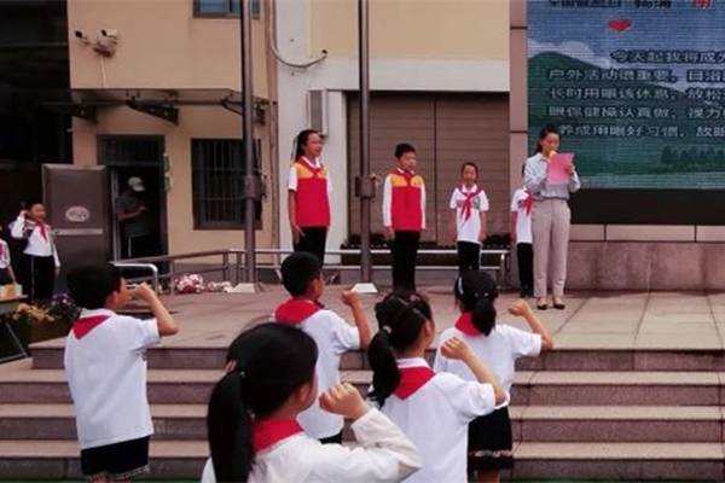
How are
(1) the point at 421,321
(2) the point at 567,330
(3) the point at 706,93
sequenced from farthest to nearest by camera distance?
1. (3) the point at 706,93
2. (2) the point at 567,330
3. (1) the point at 421,321

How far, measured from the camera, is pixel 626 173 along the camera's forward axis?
10.3 metres

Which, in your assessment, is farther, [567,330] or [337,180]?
[337,180]

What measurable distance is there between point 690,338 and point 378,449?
16.8 ft

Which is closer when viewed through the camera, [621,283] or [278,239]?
[621,283]

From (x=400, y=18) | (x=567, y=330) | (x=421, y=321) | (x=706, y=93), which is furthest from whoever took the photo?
(x=400, y=18)

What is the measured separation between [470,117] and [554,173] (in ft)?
25.6

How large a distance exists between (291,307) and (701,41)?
7181 mm

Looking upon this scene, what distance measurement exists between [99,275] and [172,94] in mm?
12153

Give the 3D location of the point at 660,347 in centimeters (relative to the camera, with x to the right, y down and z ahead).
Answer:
(200, 71, 665)

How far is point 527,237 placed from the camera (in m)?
10.3

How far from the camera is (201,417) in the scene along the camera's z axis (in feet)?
21.1

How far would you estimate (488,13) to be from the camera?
15594mm

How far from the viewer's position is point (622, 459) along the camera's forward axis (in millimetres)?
5793

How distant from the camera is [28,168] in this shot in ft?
63.3

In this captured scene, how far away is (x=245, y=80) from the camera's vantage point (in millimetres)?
11227

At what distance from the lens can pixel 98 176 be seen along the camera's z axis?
45.9 ft

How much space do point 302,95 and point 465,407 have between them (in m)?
12.9

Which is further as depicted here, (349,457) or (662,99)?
(662,99)

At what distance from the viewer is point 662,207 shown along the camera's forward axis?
10.3m

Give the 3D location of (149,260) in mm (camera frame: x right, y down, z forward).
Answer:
(-2329, 204, 10836)

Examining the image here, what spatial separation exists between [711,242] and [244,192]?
16.7 ft

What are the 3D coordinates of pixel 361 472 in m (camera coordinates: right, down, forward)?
(0.00, 0.54, 2.34)
